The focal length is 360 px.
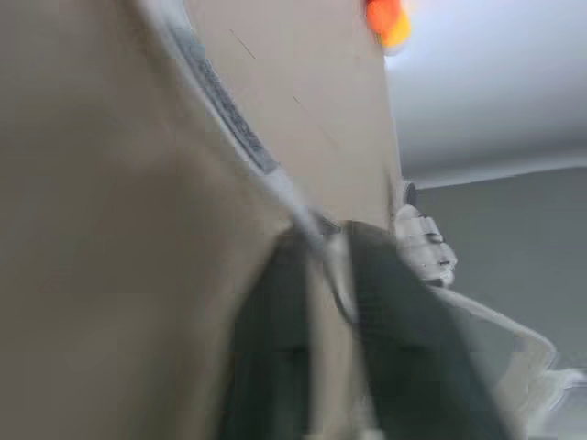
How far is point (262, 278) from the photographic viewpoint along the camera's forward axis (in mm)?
76

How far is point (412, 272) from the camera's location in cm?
7.7

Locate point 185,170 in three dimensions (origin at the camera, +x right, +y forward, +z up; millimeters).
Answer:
(-28, 90, 12)

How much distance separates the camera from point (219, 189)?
9.6 centimetres

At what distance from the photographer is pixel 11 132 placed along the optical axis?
0.062 metres

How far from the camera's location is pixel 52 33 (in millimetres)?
72

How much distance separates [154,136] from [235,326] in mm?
49

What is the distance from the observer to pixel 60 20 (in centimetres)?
7.4

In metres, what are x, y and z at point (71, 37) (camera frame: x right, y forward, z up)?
(-0.047, 0.075, 0.038)

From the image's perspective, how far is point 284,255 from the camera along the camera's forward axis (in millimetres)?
81

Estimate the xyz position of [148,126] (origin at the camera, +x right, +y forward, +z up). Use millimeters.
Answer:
(-35, 85, 22)

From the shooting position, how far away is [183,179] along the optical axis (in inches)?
3.51

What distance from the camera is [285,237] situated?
0.282ft
